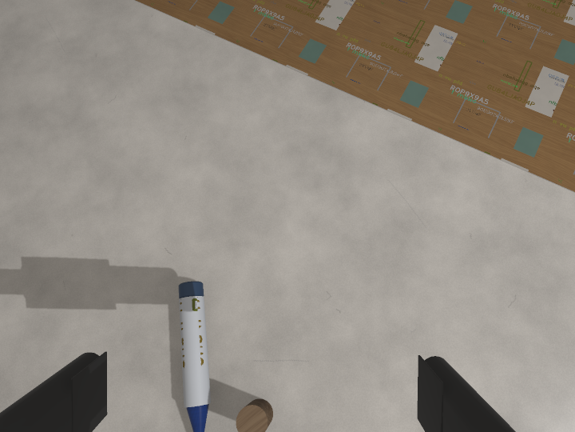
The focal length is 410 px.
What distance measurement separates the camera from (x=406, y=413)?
27.7cm

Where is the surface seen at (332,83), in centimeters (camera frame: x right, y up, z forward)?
(12.7, 37.2, 115.9)

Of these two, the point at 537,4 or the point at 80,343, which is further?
the point at 537,4

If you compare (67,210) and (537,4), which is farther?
(537,4)

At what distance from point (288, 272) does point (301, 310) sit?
0.03 meters

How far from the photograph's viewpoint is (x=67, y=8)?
1.340 feet

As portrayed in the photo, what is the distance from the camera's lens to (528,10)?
120.1 cm

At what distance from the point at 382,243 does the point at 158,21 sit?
11.75 inches

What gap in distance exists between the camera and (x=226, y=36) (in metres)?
1.23

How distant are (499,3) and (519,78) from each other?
0.26 metres

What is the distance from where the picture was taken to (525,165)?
3.442ft

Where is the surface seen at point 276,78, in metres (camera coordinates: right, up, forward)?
(-0.010, 0.123, 0.368)

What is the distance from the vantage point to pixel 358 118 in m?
0.35

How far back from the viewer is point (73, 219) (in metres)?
0.34

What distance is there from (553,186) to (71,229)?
0.39 metres

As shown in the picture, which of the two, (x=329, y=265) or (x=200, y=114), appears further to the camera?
(x=200, y=114)

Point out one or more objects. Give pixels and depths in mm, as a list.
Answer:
- marker [194,354]: 280 mm
- cylinder [255,417]: 247 mm

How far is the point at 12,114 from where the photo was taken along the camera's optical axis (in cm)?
37.2
